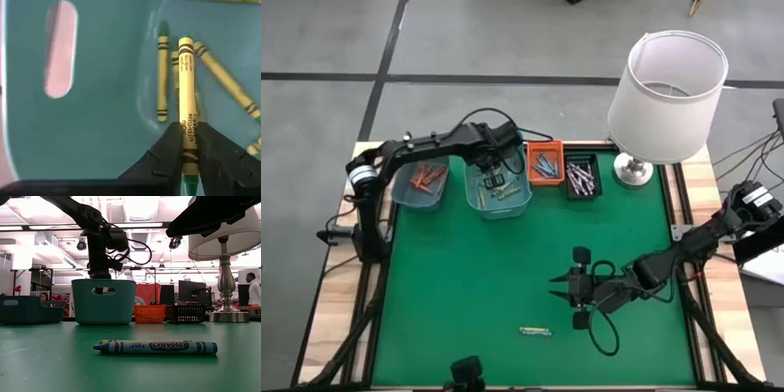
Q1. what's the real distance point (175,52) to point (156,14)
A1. 37 mm

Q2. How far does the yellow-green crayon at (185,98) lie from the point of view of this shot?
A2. 102 mm

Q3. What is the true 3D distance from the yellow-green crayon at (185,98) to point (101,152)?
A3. 96 mm

